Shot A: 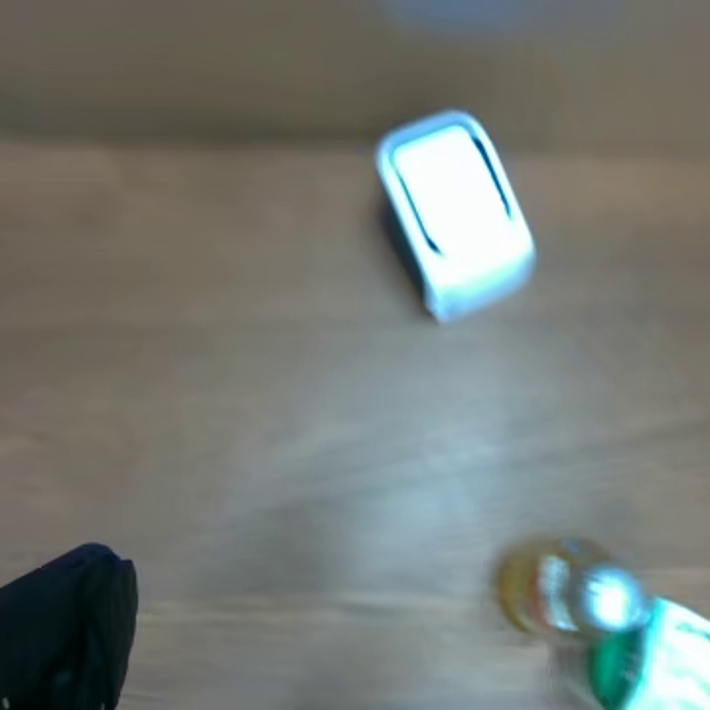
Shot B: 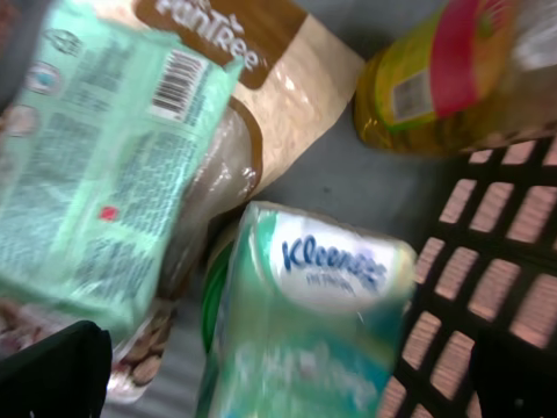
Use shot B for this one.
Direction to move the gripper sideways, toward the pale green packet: left.
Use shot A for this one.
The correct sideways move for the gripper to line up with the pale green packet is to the right.
